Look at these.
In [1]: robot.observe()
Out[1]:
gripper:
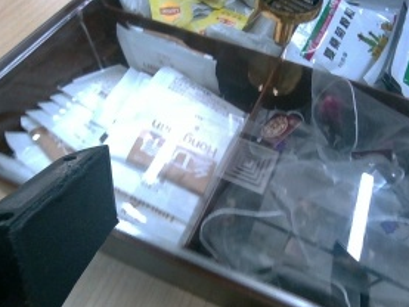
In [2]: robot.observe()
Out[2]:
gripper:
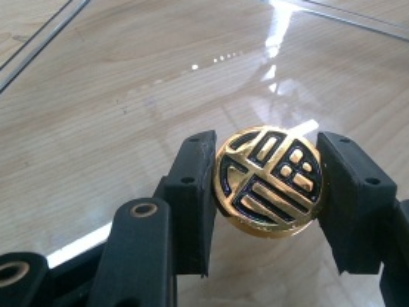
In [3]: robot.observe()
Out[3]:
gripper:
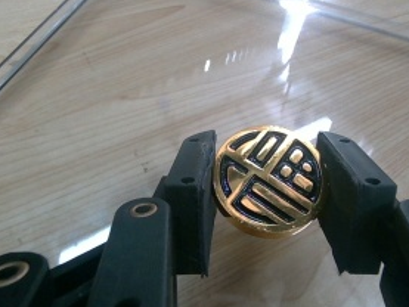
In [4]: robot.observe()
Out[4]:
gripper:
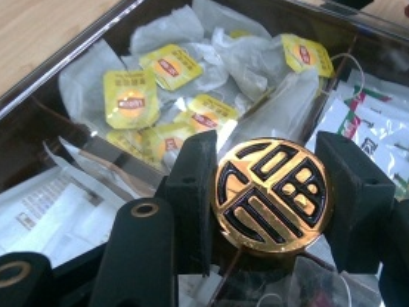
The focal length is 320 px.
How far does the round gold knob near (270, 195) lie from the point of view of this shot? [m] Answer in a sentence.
The estimated depth of the round gold knob near (270, 195) from the camera is 0.085 meters.
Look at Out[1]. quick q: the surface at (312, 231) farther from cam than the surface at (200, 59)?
no
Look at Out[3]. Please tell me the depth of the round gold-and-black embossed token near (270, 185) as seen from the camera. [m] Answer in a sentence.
The depth of the round gold-and-black embossed token near (270, 185) is 0.089 meters.
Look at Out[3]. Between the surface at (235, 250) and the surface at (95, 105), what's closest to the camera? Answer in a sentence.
Measured from the camera, the closer of the surface at (235, 250) and the surface at (95, 105) is the surface at (235, 250).
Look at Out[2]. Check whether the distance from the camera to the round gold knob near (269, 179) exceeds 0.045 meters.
yes
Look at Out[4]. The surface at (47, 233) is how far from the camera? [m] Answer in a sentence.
The estimated depth of the surface at (47, 233) from the camera is 0.160 meters.
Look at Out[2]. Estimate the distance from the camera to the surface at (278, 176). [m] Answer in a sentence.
The camera sees the surface at (278, 176) at a depth of 0.093 meters.
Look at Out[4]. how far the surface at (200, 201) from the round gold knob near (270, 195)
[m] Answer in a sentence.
The surface at (200, 201) and the round gold knob near (270, 195) sit about 0.021 meters from each other.
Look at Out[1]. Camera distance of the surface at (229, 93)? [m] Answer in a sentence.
The depth of the surface at (229, 93) is 0.198 meters.
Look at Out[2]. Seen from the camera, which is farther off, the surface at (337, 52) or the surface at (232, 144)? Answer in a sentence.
Comparing the surface at (232, 144) and the surface at (337, 52), the more distant object is the surface at (337, 52).
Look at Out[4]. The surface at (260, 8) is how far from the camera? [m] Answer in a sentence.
The depth at the surface at (260, 8) is 0.194 meters.
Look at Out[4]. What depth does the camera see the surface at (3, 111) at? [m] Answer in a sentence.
The surface at (3, 111) lies at roughly 0.154 meters from the camera.
